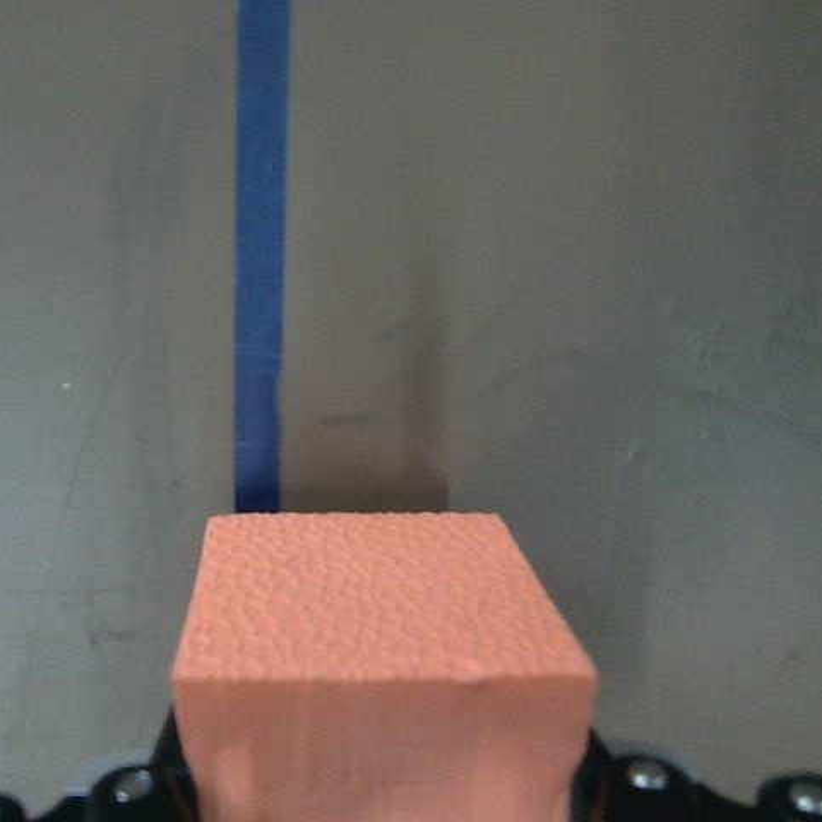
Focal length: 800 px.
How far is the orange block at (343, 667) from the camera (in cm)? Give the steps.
True size ≈ 5.7 cm
Opposite edges: (175, 667), (593, 667)
Apparent size = 593 - 175 = 418 px
Distance from the camera = focal length * true size / apparent size = 800 * 5.7 / 418 = 10.9 cm
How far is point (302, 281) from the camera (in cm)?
15.9
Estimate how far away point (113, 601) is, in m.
0.174
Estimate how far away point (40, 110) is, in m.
0.151
